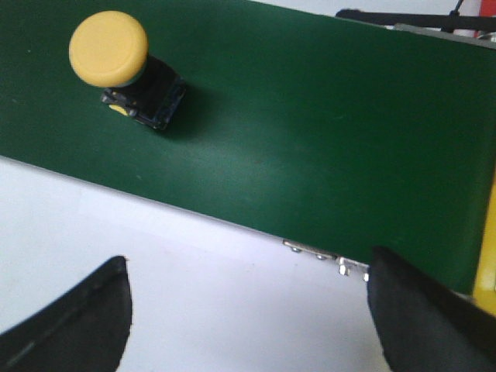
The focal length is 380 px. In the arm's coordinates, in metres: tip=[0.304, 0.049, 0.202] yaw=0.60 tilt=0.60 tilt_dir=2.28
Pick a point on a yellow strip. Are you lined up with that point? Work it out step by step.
Yellow strip: pixel (488, 239)
Going straight down, the gripper lands at: (272, 274)
Error right in the image ≈ 0.131 m
Error up in the image ≈ 0.020 m
Image right, in the arm's axes = (cos(yaw), sin(yaw)) = (cos(0.60), sin(0.60)) = (0.825, 0.565)
Image up, in the arm's axes = (-sin(yaw), cos(yaw)) = (-0.565, 0.825)
Move = error right × image right + error up × image up = 0.131 × (0.825, 0.565) + 0.020 × (-0.565, 0.825) = (0.097, 0.091) m
Goal = tip + move = (0.304, 0.049) + (0.097, 0.091) = (0.401, 0.140) m
Distance to move = √(0.097² + 0.091²) = 0.133 m
Lined up (within 0.02 m)? 0.133 ≥ 0.02, so no
